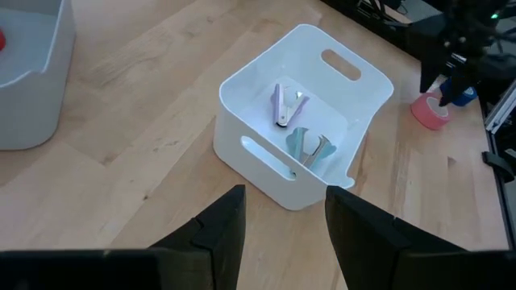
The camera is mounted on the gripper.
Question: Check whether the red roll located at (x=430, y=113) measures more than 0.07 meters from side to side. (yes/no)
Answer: no

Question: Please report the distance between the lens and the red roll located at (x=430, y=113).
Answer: 42.1 centimeters

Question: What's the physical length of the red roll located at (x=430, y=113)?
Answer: 6.1 centimeters

